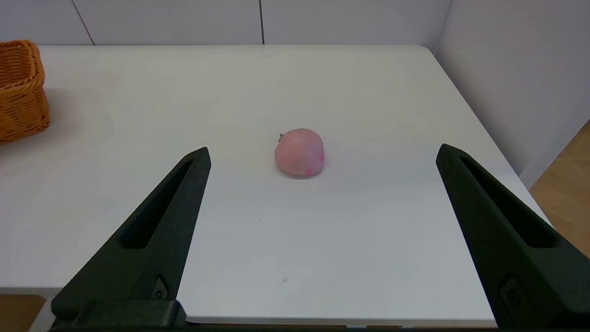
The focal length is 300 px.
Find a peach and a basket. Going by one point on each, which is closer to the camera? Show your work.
Peach: at (300, 148), depth: about 33.9 cm
Basket: at (23, 100), depth: about 41.9 cm
Depths: 33.9 < 41.9
Closer: peach
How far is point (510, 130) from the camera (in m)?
0.434
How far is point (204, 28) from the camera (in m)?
0.653
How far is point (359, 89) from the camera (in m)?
0.520
